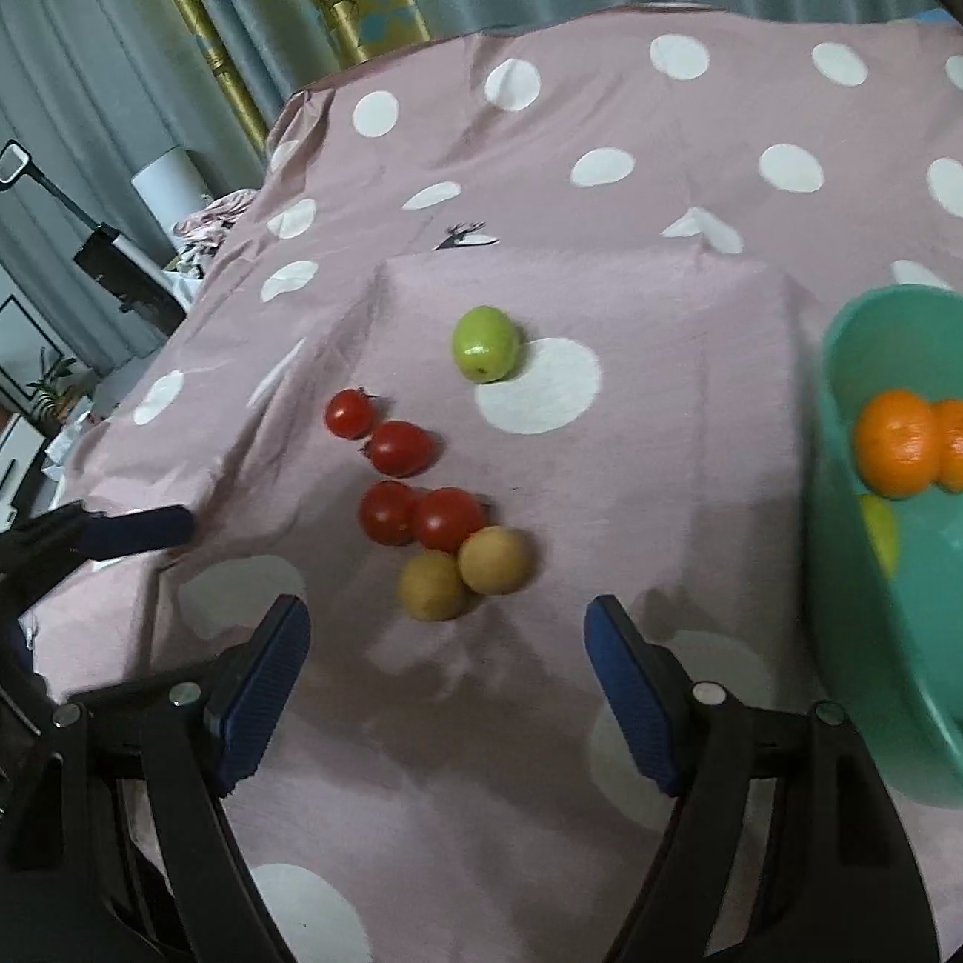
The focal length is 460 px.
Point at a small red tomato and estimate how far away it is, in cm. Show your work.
Location: (449, 516)
Edge pixels: (420, 542), (472, 495)
Span in pixels = sqrt((472 - 420)^2 + (542 - 495)^2) = 70 px
Real span: about 2.9 cm
Depth = focal length * real span / span in pixels = 460 * 2.9 / 70 = 19.1 cm
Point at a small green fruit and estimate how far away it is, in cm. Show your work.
Location: (486, 342)
Edge pixels: (457, 367), (512, 323)
Span in pixels = sqrt((512 - 457)^2 + (367 - 323)^2) = 70 px
Real span: about 3.8 cm
Depth = focal length * real span / span in pixels = 460 * 3.8 / 70 = 25.0 cm
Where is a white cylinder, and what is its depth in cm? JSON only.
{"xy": [169, 185], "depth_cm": 78.7}
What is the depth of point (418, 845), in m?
0.112
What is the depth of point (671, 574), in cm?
14.6
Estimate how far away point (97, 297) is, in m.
1.386
